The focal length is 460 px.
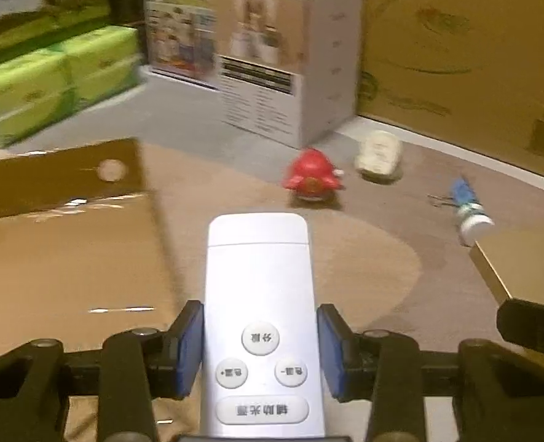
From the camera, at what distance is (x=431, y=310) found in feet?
1.105

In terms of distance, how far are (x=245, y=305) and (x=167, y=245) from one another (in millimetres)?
258

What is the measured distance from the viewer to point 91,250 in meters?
0.377

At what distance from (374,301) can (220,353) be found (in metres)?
0.233

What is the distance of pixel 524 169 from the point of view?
1.664 feet

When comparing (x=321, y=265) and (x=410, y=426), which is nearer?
(x=410, y=426)

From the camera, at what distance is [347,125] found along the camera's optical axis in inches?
22.91

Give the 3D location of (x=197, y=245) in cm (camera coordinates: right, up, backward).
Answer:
(-6.4, -2.1, -39.1)

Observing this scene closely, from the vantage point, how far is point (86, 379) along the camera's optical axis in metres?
0.091

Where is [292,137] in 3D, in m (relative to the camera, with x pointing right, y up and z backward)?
(0.024, 0.096, -0.523)

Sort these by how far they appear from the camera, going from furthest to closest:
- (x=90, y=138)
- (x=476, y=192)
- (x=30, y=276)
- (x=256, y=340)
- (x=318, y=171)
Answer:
(x=90, y=138) > (x=476, y=192) > (x=318, y=171) > (x=30, y=276) > (x=256, y=340)

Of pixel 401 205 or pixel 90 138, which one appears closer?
pixel 401 205

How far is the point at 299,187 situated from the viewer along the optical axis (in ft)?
1.391

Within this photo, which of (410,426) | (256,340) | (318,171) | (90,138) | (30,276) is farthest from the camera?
(90,138)

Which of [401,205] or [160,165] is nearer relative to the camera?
[401,205]

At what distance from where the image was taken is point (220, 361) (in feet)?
0.432

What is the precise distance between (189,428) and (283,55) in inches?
14.92

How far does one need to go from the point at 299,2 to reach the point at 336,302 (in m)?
0.295

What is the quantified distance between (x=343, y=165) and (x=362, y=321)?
0.220m

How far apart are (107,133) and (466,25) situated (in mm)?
460

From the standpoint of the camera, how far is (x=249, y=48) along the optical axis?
49.3cm

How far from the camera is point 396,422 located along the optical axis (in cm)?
6.8

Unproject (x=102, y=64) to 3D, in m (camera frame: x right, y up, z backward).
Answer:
(-0.246, 0.226, -0.608)
